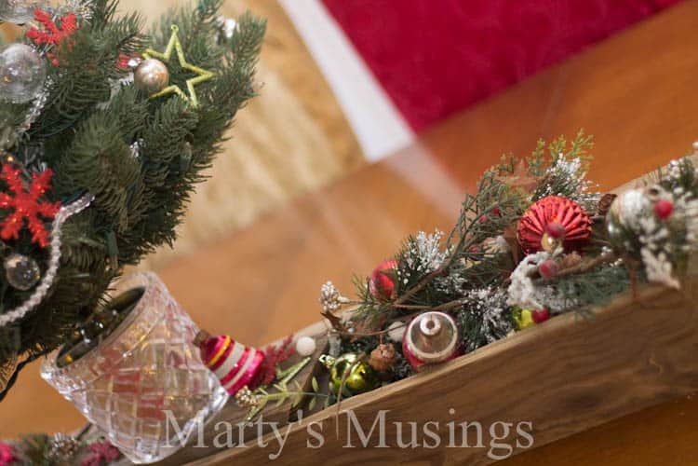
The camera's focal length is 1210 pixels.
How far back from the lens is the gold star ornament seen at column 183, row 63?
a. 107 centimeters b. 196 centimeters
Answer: a
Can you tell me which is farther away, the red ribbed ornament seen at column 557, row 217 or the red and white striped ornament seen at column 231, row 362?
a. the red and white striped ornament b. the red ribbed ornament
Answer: a
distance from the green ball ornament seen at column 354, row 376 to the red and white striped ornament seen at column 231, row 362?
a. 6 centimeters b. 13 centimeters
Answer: b
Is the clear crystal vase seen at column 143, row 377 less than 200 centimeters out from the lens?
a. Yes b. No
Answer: a
